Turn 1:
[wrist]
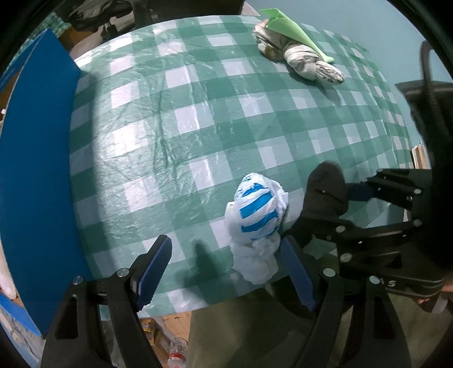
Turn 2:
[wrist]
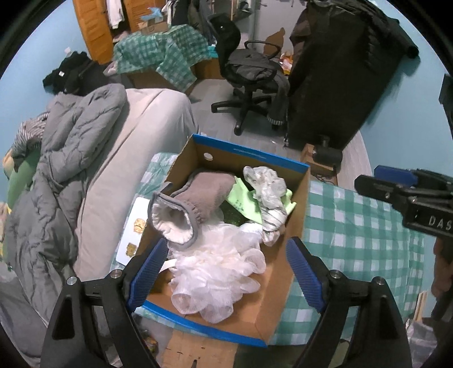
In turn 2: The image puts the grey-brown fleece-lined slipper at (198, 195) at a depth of 0.24m.
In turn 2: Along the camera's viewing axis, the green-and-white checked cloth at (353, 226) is 0.34m out.
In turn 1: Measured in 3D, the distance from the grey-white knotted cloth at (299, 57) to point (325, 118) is 0.09m.
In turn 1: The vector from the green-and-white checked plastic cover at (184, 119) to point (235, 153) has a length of 0.06m.
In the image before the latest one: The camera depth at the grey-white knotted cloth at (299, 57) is 0.15m.
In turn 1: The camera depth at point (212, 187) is 0.16m.
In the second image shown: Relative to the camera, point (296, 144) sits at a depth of 1.30m.
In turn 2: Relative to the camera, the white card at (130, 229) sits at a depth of 0.33m.
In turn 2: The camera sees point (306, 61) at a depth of 0.68m.
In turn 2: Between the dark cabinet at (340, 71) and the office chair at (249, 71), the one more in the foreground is the dark cabinet.
